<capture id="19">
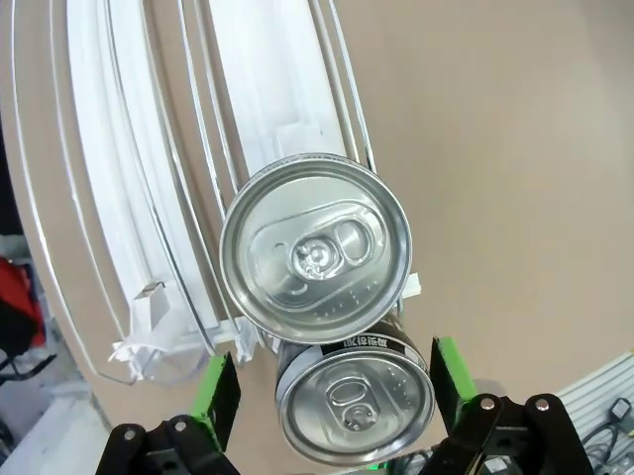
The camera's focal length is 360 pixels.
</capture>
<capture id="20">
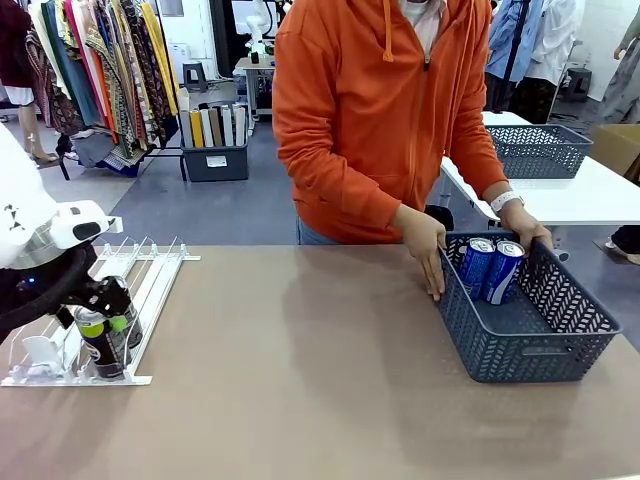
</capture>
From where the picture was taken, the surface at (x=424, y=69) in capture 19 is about twenty-three centimetres away.
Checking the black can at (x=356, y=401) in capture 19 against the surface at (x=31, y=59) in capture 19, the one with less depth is the black can at (x=356, y=401) in capture 19.
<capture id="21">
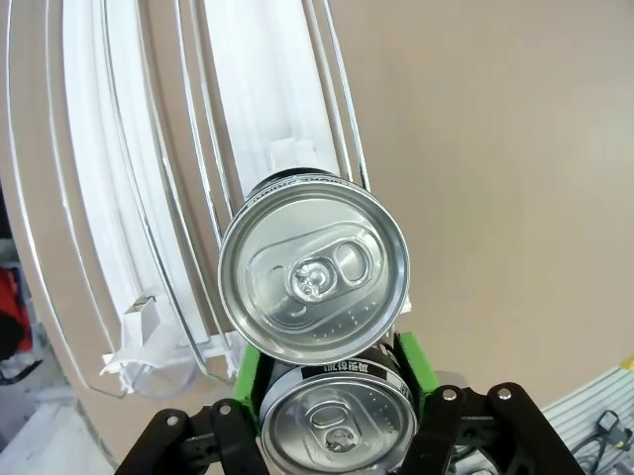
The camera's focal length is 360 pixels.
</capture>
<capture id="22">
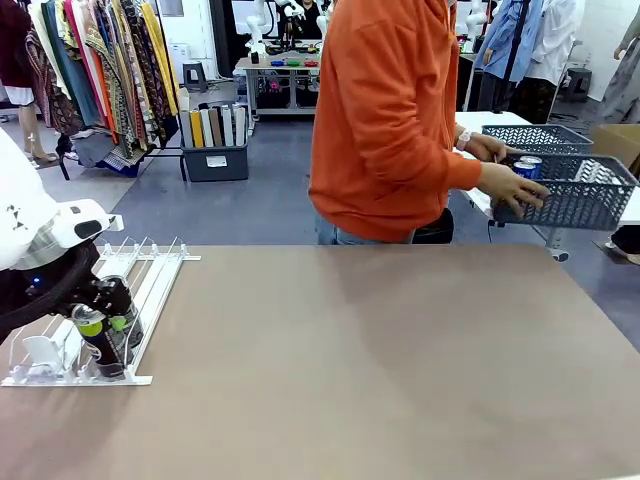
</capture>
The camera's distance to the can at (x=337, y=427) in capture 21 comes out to eleven centimetres.
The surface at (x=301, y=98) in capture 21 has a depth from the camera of twenty-two centimetres.
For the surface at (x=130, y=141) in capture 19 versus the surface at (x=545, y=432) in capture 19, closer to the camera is the surface at (x=545, y=432) in capture 19.
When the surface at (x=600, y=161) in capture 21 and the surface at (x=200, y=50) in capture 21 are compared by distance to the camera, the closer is the surface at (x=200, y=50) in capture 21.
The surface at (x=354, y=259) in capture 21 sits ten centimetres from the camera.
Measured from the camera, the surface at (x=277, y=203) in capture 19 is ten centimetres away.
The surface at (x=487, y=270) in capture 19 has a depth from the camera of twenty-six centimetres.
